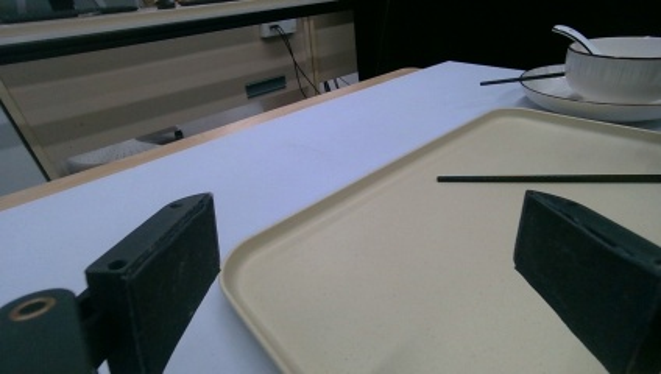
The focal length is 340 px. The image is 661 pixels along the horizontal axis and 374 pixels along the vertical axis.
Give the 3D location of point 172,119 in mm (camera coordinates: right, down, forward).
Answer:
(-635, -273, 1350)

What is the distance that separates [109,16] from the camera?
1.01 metres

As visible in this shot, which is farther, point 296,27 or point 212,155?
point 296,27

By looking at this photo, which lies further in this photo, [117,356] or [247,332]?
[247,332]

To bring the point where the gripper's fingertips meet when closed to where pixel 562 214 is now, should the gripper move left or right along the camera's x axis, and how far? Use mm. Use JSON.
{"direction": "right", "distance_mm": 45}

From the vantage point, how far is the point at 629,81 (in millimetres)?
332

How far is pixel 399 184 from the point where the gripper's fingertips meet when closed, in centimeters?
18.5

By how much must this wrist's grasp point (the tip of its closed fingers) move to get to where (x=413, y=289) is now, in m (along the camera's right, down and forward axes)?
(0.038, 0.051, 0.081)

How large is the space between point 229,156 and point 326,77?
54.09 inches

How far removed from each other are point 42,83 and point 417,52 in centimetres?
122.7

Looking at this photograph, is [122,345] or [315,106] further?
[315,106]

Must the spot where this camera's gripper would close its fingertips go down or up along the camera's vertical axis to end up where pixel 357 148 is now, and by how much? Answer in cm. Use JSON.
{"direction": "up", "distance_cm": 4.9}

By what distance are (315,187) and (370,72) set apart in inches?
48.89

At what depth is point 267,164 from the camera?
35.2cm

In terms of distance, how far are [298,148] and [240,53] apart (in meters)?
1.19

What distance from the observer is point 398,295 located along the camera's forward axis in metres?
0.19

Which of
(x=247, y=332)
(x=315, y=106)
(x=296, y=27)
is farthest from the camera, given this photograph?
(x=296, y=27)

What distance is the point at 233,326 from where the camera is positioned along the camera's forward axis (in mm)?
186

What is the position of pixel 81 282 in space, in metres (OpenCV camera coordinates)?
(-0.167, 0.064, 0.225)

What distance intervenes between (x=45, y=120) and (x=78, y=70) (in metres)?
0.20

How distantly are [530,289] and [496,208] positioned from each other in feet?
0.26

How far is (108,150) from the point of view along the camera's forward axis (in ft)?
4.48

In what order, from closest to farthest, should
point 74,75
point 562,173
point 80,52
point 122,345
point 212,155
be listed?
point 122,345 → point 562,173 → point 212,155 → point 80,52 → point 74,75

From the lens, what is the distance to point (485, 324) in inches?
6.72

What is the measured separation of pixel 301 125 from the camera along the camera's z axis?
441 millimetres

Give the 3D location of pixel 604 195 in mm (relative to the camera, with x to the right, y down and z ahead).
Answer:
(205, 6, 252)

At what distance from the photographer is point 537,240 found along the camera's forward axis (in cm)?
8.8
